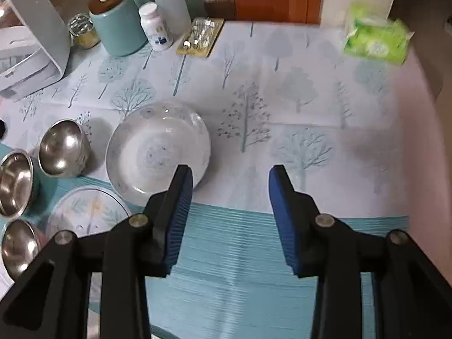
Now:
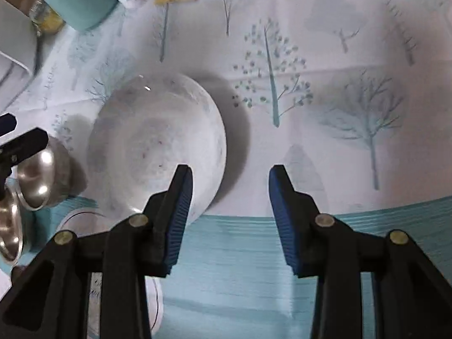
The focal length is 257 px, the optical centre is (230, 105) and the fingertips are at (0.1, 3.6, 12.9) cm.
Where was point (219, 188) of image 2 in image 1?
[197, 185]
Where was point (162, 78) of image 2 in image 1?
[174, 107]
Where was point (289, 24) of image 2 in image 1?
[265, 89]
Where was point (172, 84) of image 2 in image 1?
[180, 112]
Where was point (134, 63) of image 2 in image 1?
[153, 92]
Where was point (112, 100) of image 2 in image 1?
[135, 114]
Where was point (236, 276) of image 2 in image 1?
[195, 246]
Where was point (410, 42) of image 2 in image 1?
[346, 113]
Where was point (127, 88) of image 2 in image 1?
[149, 108]
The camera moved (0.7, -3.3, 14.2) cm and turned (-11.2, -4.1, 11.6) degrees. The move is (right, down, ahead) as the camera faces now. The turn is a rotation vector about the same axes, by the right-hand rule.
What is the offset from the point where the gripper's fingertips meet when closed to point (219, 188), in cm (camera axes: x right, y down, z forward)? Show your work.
In image 1: (197, 185)
Lens distortion: small
Without the rotation = (197, 185) rotated by (11.2, 4.1, -11.6) degrees = (227, 135)
Disparity in y = 135 - 188 = -53 px
Pixels from centre = 135 - 105 = 30 px
Depth = (focal length × move down - pixels from centre × move ahead) / disparity = (257 × (-3.3) - 30 × 14.2) / (-53) = (-848.1 - 426) / (-53) = -1274.1 / (-53) = 24.0 cm
Right of the camera ≈ -1.0 cm
Down from the camera ≈ 8.0 cm
Offset = (right, down, depth) - fingertips = (-1.0, 8.0, 24.0) - (0.1, 3.6, 12.9) = (-1.1, 4.4, 11.1) cm
Is that point where the fingertips would close? no
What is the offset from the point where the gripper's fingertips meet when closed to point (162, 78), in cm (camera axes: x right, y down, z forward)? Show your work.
In image 1: (174, 107)
Lens distortion: small
Without the rotation = (174, 107) rotated by (11.2, 4.1, -11.6) degrees = (189, 66)
Disparity in x = 189 - 162 = 27 px
Pixels from centre = 189 - 230 = -41 px
Depth = (focal length × move right - pixels from centre × move ahead) / disparity = (257 × 0.7 - (-41) × 14.2) / 27 = (179.9 - (-582.2)) / 27 = 762.1 / 27 = 28.2 cm
Right of the camera ≈ -7.7 cm
Down from the camera ≈ -3.0 cm
Offset = (right, down, depth) - fingertips = (-7.7, -3.0, 28.2) - (0.1, 3.6, 12.9) = (-7.8, -6.6, 15.3) cm
Is that point where the fingertips would close? no
